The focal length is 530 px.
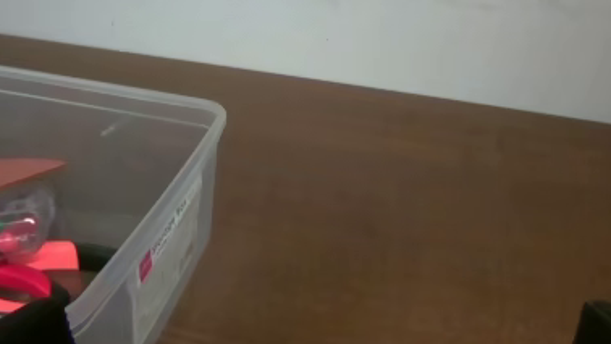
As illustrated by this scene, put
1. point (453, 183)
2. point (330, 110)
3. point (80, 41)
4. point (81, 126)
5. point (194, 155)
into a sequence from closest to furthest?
point (194, 155)
point (81, 126)
point (453, 183)
point (330, 110)
point (80, 41)

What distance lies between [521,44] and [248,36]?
313 mm

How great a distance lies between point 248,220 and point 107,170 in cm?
10.6

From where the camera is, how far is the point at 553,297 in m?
0.352

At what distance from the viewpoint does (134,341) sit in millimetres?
261

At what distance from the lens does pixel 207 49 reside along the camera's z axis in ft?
2.099

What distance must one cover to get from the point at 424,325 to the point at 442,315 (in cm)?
1.5

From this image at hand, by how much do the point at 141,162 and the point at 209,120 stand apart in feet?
0.213

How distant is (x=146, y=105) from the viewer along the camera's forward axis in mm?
333

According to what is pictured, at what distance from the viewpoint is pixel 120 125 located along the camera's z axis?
345mm

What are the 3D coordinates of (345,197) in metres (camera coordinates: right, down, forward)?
(0.033, 0.020, 0.430)

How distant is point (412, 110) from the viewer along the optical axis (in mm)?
578

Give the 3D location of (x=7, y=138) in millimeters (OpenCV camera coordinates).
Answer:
(-209, -24, 372)

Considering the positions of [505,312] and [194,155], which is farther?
[505,312]

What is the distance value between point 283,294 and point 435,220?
143mm

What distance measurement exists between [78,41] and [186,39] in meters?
0.147

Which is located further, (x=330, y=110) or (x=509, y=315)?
(x=330, y=110)

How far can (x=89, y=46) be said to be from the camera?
66.0 centimetres

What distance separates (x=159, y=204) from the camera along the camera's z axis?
0.806 ft

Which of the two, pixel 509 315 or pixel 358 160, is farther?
pixel 358 160

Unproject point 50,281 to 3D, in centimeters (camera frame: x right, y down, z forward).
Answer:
(-15.0, 6.4, 31.9)

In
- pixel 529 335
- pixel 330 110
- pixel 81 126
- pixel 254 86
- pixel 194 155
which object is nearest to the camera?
pixel 194 155

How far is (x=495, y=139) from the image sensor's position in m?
0.534
